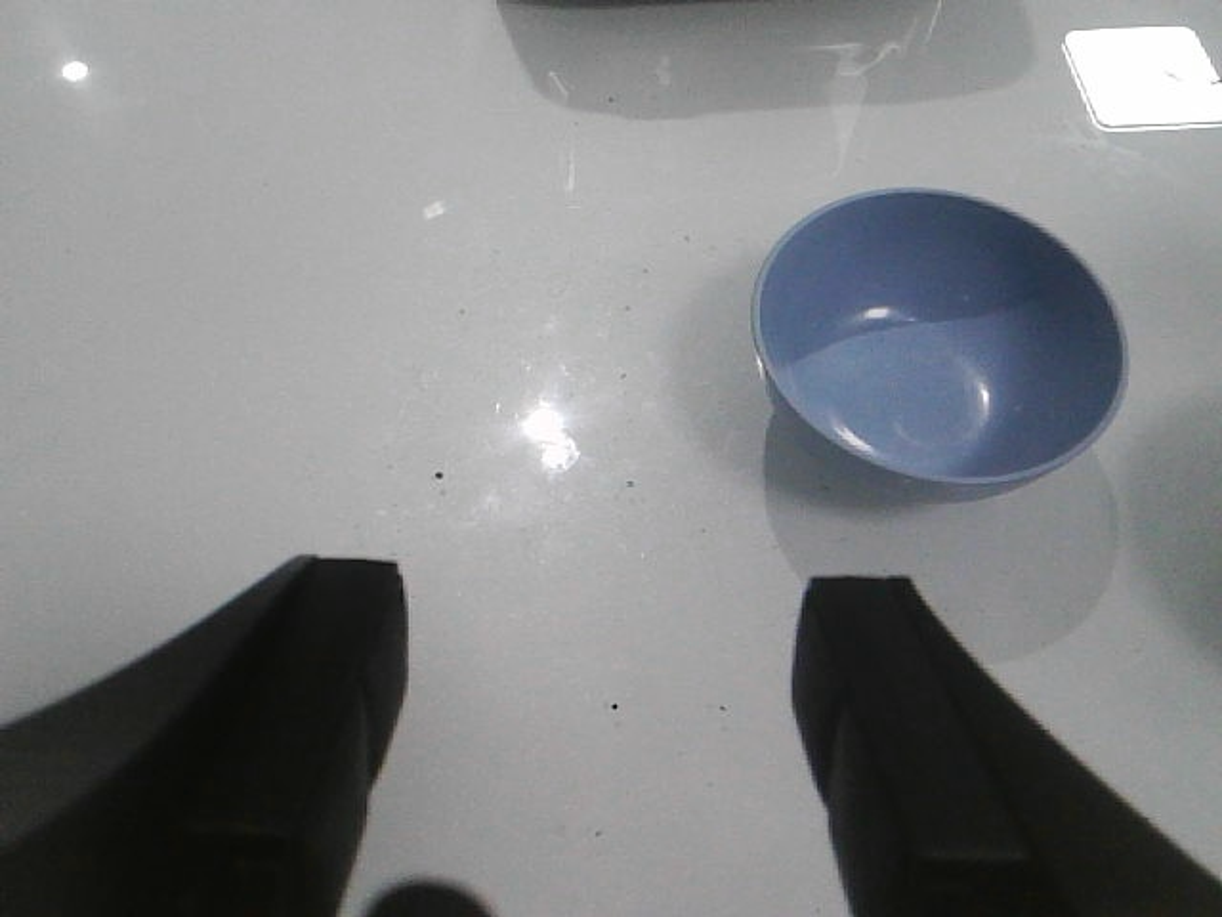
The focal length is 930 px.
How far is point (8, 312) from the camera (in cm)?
43.1
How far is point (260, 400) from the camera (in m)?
0.40
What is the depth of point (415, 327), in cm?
42.0
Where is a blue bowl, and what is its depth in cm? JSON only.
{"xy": [936, 335], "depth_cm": 40.5}
